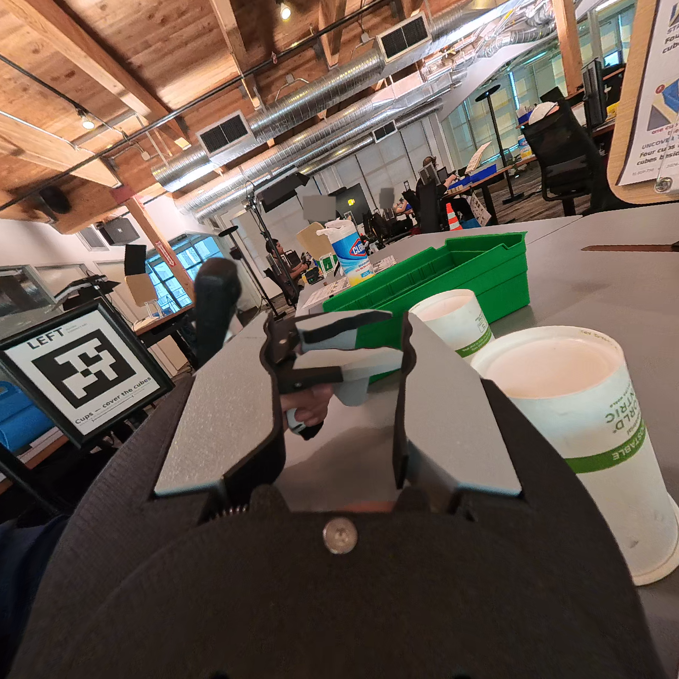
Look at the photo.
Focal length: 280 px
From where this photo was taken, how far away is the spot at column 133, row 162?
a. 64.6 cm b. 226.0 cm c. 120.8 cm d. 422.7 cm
d.
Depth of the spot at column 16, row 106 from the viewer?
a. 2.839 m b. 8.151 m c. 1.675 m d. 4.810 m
a.
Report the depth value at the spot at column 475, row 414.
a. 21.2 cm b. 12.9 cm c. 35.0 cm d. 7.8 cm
d.
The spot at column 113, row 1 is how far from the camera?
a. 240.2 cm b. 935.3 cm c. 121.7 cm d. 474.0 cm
a.
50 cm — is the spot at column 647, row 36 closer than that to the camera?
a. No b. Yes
b.
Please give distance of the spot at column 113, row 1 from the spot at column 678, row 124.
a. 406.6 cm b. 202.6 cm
a.
